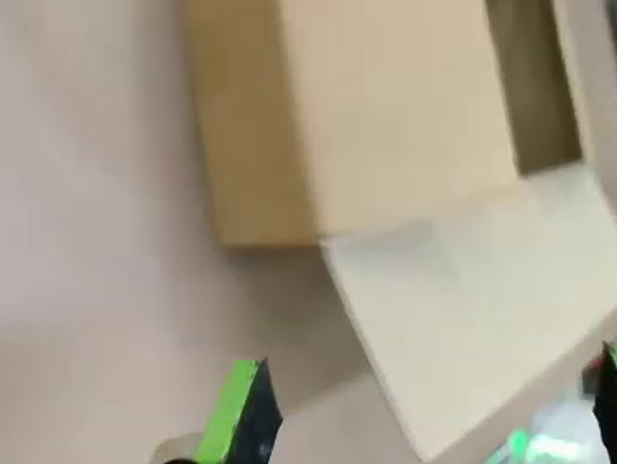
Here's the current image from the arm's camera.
1. For this image, determine the depth of the spot at [257, 287].
A. 399 mm B. 805 mm
A.
2. Can you tell if the spot at [229, 152] is closer to the camera than the spot at [611, 328]?
A. No B. Yes
B.
3. How far off is the spot at [422, 102] from whoever took this picture?
A. 318 mm B. 219 mm
A.
4. Estimate how far from the lens the spot at [430, 188] is.
A. 99 mm B. 55 mm C. 314 mm D. 176 mm
C.
5. What's the length of the vector from the spot at [422, 102] to the spot at [430, 188]?
A. 75 mm B. 48 mm
B.
6. Where along the depth axis is the spot at [459, 88], counting from the camera?
A. 628 mm B. 327 mm
B.
7. Tell me how far into the scene the spot at [12, 333] sits, measured from the camera.
A. 991 mm B. 296 mm C. 542 mm
B.
